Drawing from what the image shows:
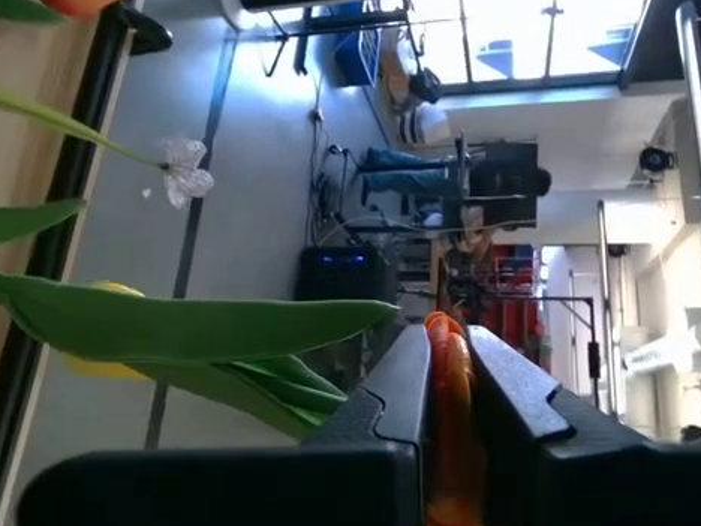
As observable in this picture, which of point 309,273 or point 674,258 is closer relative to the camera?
point 309,273

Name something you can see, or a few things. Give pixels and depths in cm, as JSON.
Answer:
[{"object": "orange flower", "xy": [448, 429], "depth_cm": 8.4}]

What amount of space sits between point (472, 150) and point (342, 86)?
119.5cm

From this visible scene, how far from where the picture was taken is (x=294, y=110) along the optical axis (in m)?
3.083

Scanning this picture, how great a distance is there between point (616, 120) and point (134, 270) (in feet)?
15.716

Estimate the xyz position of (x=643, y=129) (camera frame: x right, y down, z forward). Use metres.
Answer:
(3.046, -1.392, 4.707)

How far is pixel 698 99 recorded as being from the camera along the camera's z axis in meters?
2.631

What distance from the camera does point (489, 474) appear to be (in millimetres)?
78

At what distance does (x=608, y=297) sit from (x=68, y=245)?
5262mm

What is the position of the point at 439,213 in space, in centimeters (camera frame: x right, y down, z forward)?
(66.9, -36.6, 354.6)

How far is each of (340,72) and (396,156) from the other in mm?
783

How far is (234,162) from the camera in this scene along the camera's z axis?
2.449 m

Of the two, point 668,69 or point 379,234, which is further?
point 668,69

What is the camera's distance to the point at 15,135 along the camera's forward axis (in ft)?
1.532

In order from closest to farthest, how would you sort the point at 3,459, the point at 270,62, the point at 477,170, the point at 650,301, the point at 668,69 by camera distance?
1. the point at 3,459
2. the point at 270,62
3. the point at 477,170
4. the point at 668,69
5. the point at 650,301

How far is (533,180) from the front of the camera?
3.218 meters

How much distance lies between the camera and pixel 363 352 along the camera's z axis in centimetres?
333.0

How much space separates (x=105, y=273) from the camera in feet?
5.620
